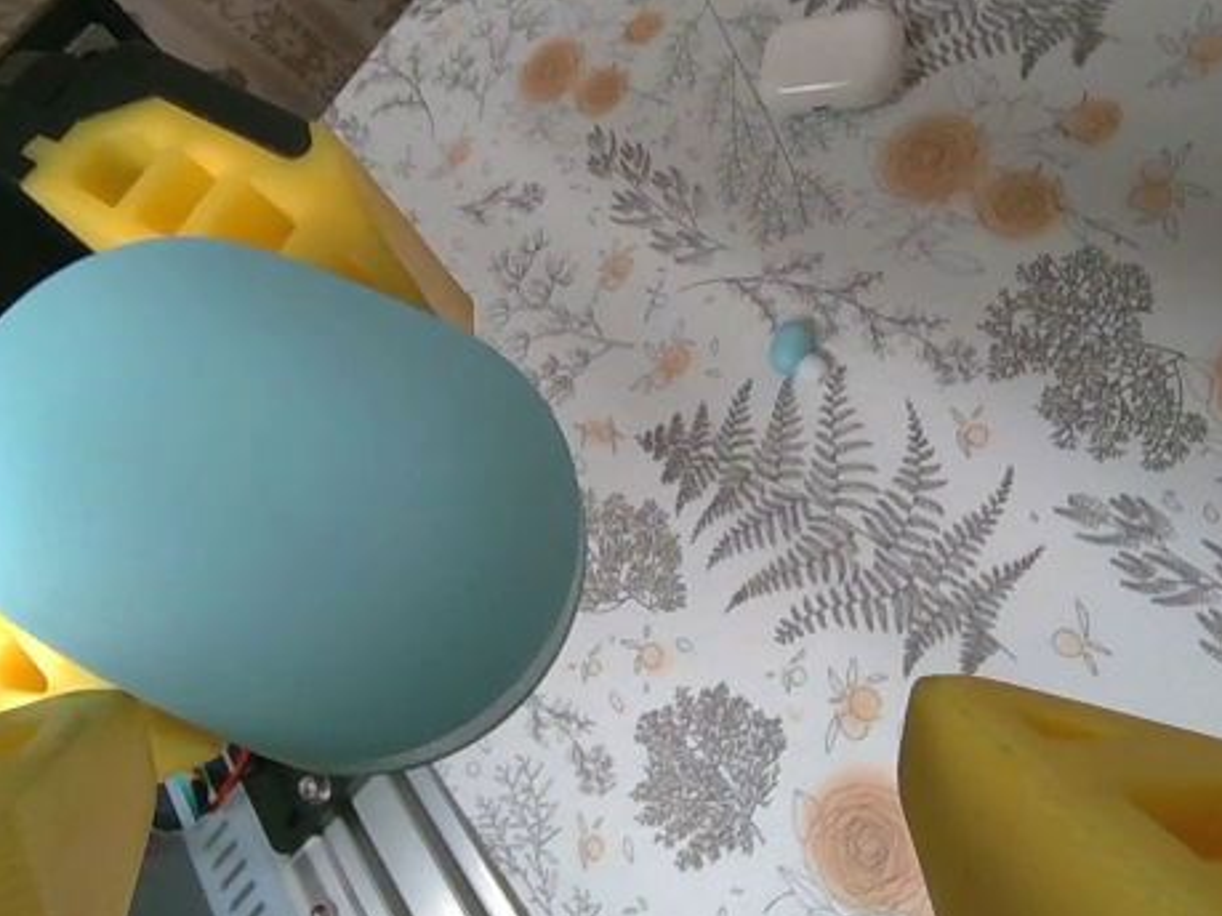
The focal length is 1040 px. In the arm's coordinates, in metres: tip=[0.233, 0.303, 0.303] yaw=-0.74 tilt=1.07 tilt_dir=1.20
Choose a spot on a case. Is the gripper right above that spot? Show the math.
Case: pixel (262, 504)
Going straight down, the gripper lands at: (526, 730)
Gap right in the picture ≈ -0.006 m
Gap up in the picture ≈ 0.014 m
Picture right, in the arm's axes = (cos(yaw), sin(yaw)) = (cos(-0.74), sin(-0.74)) = (0.738, -0.674)
Picture up, in the arm's axes = (-sin(yaw), cos(yaw)) = (0.674, 0.738)
Move = gap right · picture right + gap up · picture up = -0.006 · (0.738, -0.674) + 0.014 · (0.674, 0.738) = (0.005, 0.014) m
Target = tip + move = (0.233, 0.303) + (0.005, 0.014) = (0.238, 0.317) m
Distance to move = √(0.005² + 0.014²) = 0.015 m
Lined up (within 0.02 m)? 0.015 < 0.02, so yes
